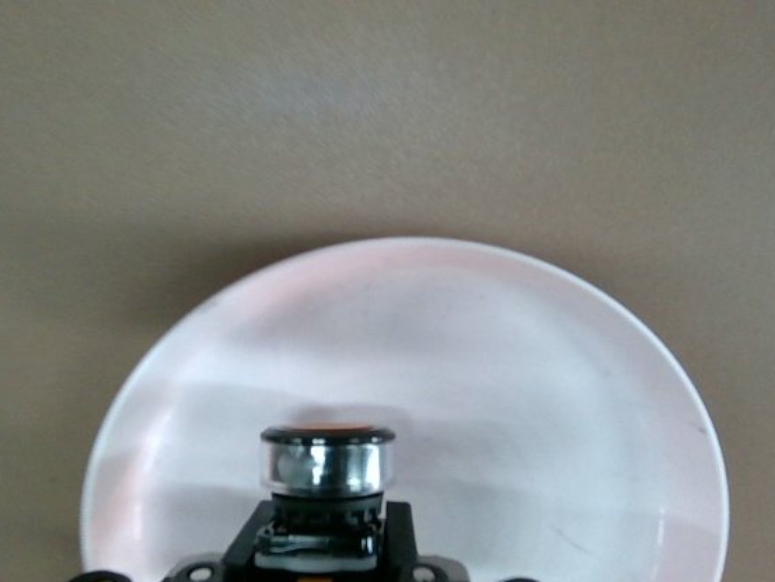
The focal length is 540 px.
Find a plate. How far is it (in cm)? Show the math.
Location: (558, 456)
Endpoints: (123, 388), (724, 480)
Size in the image = sqrt((724 - 123)**2 + (480 - 388)**2) = 608 px
True size ~ 17.1 cm
Distance from the camera = focal length * true size / size in the image = 540 * 17.1 / 608 = 15.2 cm
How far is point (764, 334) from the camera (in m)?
0.163
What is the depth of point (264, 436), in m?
0.135
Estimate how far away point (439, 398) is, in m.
0.161
